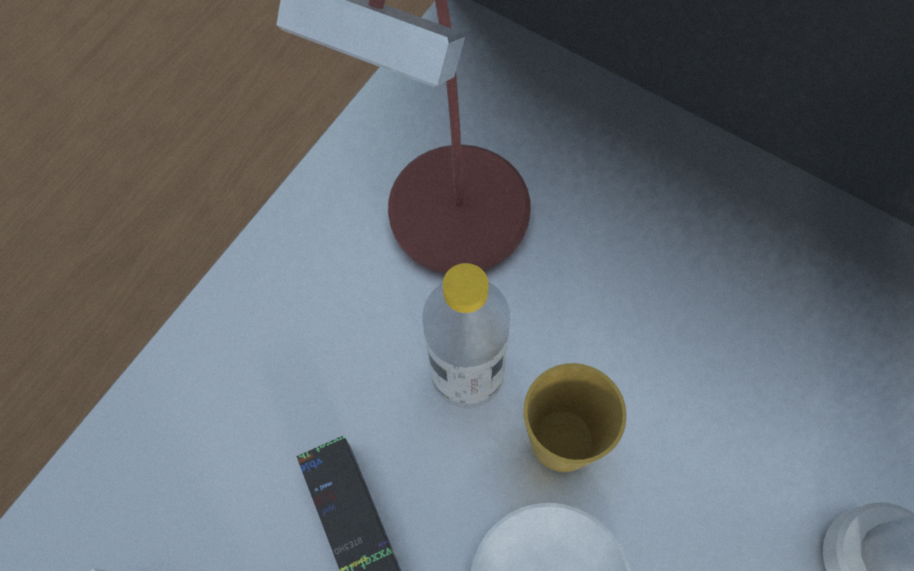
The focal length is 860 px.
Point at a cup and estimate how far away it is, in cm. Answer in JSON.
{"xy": [573, 416], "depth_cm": 71.7}
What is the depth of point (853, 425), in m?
0.714
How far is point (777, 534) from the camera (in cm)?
68.2
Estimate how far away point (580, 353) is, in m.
0.742
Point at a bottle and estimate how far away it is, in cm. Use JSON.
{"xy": [466, 337], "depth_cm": 58.5}
